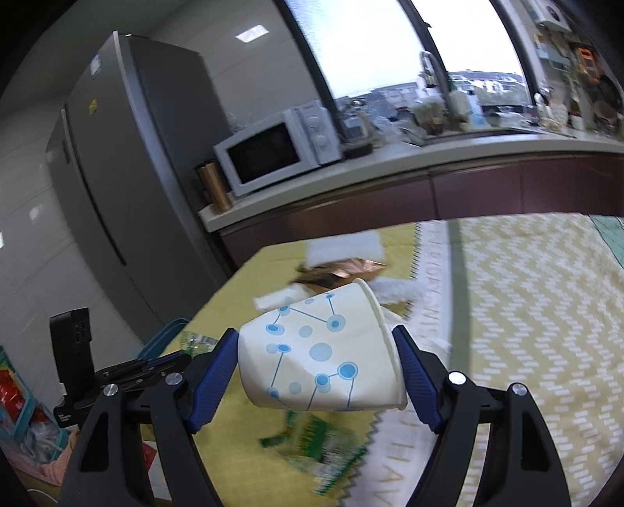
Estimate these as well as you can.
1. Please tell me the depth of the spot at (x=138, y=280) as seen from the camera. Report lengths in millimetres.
around 905mm
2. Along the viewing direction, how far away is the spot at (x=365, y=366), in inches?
around 3.7in
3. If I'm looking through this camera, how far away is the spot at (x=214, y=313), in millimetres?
around 396mm
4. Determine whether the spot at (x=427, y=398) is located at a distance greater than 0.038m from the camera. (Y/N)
Y
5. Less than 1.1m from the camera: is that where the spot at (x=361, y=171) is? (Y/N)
Y
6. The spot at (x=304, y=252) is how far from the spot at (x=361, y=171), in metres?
around 0.327m
